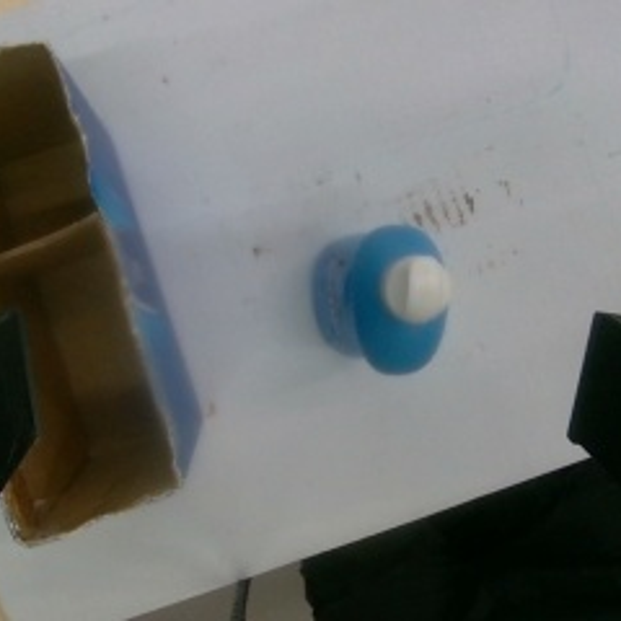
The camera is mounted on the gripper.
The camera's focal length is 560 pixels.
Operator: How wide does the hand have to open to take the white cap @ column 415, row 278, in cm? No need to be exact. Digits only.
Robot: 3
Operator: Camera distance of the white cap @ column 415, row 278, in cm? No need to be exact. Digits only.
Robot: 27
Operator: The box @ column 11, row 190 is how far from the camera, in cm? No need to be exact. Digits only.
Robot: 45
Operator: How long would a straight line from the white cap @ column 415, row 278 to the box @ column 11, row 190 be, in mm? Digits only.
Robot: 335
